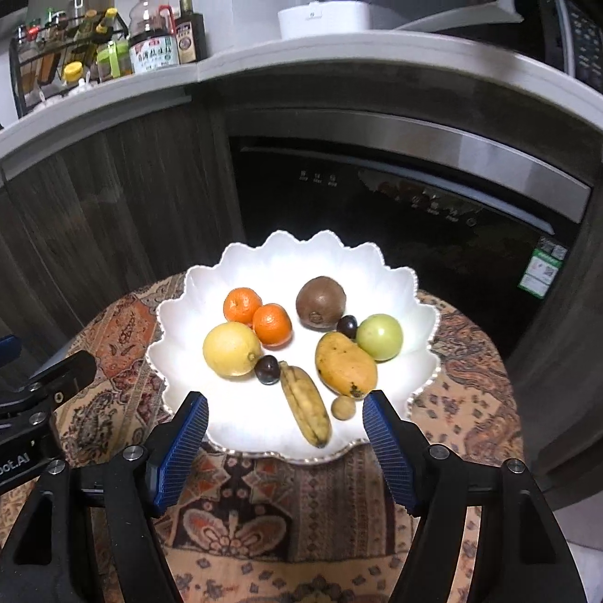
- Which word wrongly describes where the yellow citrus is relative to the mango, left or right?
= right
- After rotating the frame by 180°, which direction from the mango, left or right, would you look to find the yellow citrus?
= right
